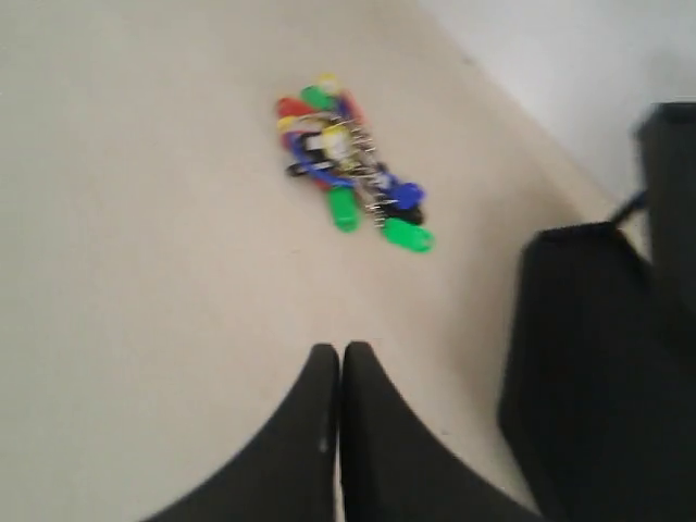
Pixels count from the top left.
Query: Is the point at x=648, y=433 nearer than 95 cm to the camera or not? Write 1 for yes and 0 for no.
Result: 1
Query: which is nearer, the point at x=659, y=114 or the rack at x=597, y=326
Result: The point at x=659, y=114 is closer.
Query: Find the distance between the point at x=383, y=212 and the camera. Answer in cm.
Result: 48.0 cm.
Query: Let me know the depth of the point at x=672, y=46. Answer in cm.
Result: I'd estimate 51.3 cm.
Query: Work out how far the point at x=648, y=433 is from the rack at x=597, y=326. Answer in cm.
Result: Close to 9.1 cm.
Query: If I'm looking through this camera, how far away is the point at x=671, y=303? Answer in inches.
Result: About 10.8 in from the camera.
